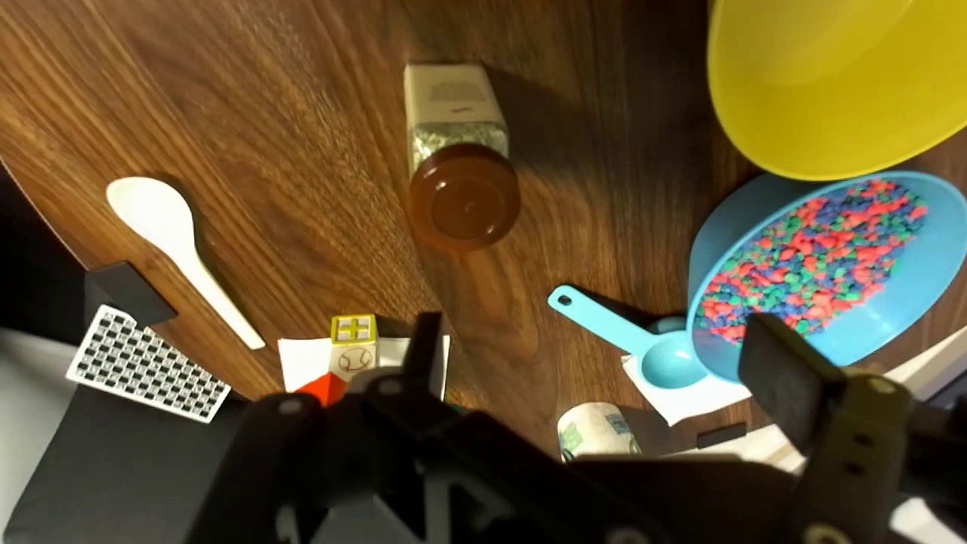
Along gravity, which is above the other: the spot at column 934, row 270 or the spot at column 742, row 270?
the spot at column 934, row 270
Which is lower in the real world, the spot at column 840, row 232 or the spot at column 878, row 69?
the spot at column 878, row 69
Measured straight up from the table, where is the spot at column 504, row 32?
approximately 0 mm
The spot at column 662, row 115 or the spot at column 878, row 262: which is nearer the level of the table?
the spot at column 662, row 115
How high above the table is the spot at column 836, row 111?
approximately 31 mm
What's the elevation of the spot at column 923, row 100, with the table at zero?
approximately 49 mm
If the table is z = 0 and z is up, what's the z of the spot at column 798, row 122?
approximately 34 mm
